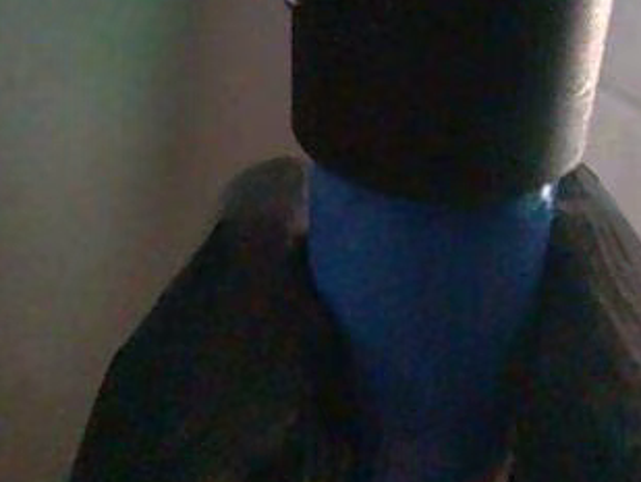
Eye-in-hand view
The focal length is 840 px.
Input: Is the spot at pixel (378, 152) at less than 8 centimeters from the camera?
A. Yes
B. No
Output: A
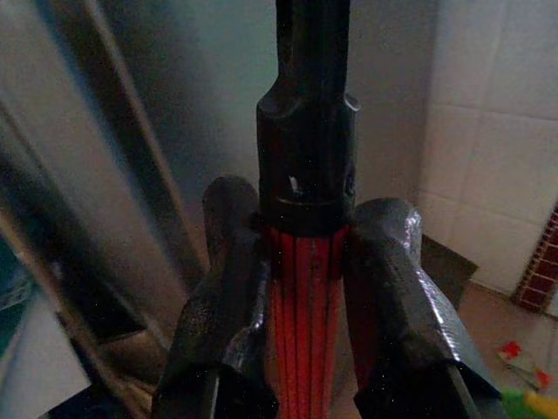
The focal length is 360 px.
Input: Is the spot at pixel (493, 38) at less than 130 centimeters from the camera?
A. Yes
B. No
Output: A
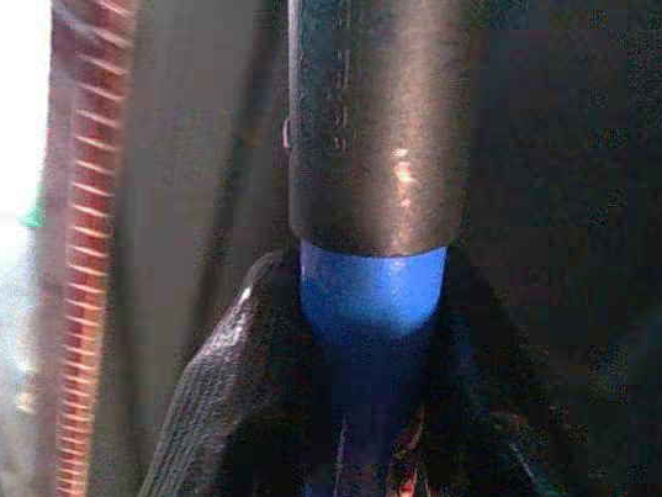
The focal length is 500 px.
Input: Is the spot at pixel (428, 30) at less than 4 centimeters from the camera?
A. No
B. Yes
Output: A
